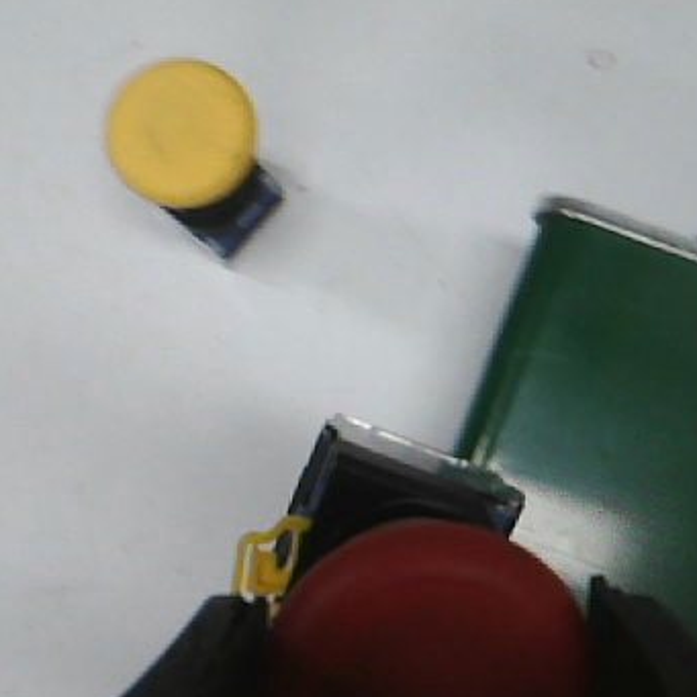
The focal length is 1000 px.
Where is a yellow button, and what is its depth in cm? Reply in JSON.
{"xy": [182, 121], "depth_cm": 25.2}
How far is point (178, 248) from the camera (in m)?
0.32
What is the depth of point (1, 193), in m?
0.32
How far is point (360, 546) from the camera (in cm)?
11.4
